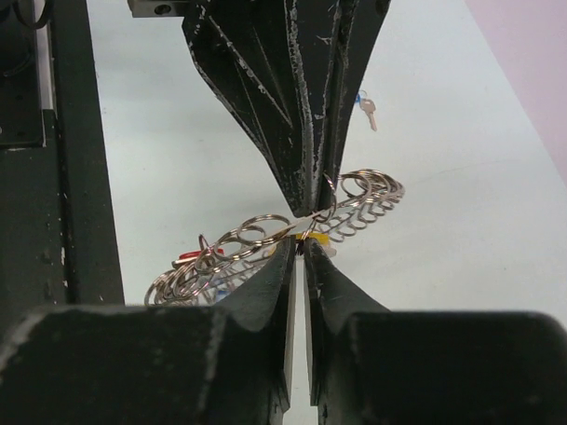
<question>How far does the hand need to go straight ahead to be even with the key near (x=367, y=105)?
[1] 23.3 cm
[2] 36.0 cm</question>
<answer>2</answer>
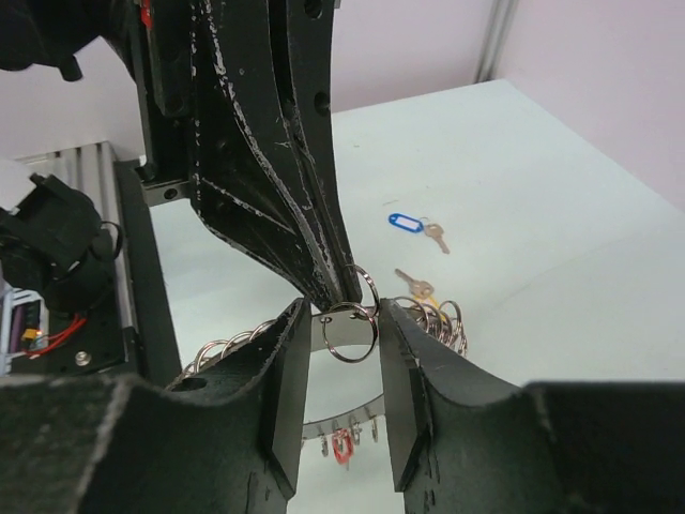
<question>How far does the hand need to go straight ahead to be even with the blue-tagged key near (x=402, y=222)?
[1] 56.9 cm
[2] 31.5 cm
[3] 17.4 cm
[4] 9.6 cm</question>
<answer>2</answer>
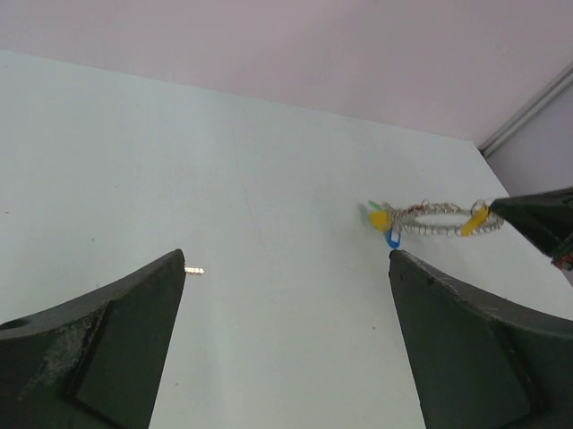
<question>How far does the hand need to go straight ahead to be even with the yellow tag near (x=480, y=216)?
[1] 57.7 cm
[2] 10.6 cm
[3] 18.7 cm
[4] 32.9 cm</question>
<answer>3</answer>
